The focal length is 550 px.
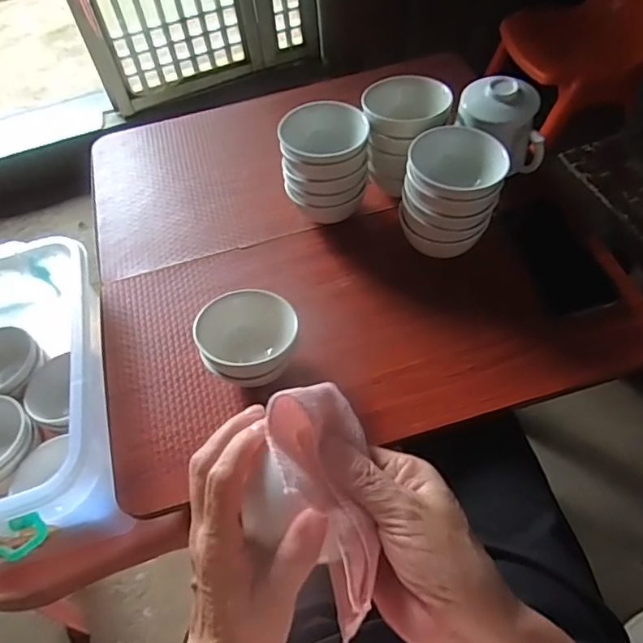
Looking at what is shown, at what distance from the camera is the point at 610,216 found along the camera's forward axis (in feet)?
2.29

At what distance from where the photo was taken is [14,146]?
1.49 m

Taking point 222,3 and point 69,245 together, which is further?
point 222,3

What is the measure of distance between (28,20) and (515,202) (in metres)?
2.20

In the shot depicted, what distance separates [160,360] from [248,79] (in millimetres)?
1186

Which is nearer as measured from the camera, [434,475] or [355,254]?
[434,475]

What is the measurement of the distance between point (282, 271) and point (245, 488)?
353 mm

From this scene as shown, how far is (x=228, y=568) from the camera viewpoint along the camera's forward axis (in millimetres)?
297

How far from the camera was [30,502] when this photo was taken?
46.1 centimetres

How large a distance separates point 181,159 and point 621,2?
1037mm

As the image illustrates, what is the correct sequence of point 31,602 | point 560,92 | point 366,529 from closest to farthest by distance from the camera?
point 366,529 < point 31,602 < point 560,92

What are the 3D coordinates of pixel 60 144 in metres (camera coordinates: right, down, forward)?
(-0.721, -0.488, 1.521)

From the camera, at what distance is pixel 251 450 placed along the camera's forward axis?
30.9 centimetres

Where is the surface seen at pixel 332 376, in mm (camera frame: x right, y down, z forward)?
(11, 57, 570)

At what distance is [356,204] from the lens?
662mm

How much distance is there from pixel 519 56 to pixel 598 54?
0.555 feet

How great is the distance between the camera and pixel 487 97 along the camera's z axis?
62.6 centimetres

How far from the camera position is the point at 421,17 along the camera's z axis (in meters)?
1.34

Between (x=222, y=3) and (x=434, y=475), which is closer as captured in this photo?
(x=434, y=475)

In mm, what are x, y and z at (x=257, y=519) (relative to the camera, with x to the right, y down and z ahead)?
(-36, 110, 307)

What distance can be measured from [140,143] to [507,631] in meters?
0.78

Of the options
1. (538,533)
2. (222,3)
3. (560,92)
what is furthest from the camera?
(222,3)

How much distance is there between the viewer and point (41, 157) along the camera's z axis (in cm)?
151.4
